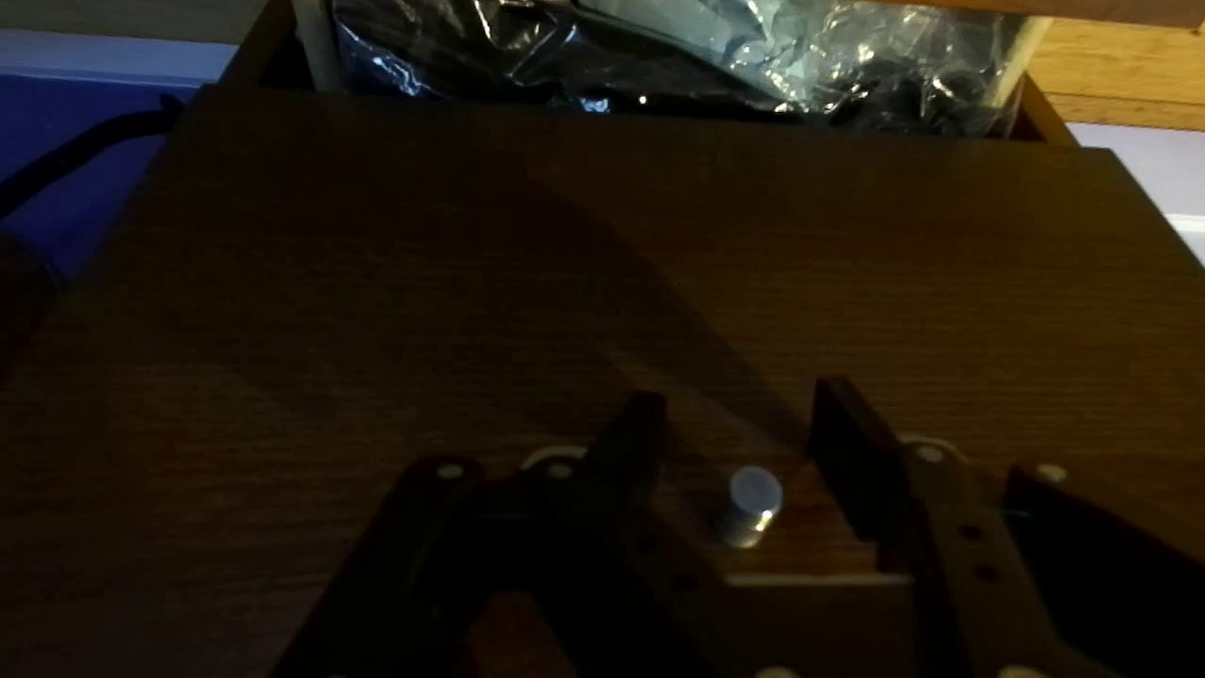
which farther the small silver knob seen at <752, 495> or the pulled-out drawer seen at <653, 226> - The pulled-out drawer.
